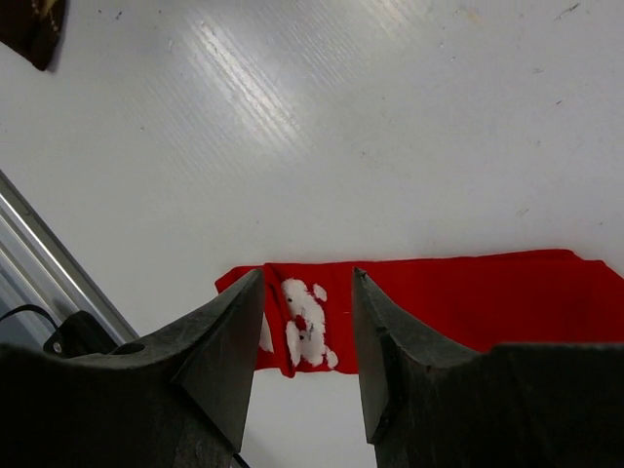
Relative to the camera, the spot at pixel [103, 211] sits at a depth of 304mm.
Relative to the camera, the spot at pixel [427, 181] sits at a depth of 226mm.
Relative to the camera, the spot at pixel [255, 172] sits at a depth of 257mm.
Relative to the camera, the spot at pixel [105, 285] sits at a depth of 324mm.
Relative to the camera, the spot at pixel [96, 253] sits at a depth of 318mm.
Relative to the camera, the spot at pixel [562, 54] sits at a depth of 191mm.
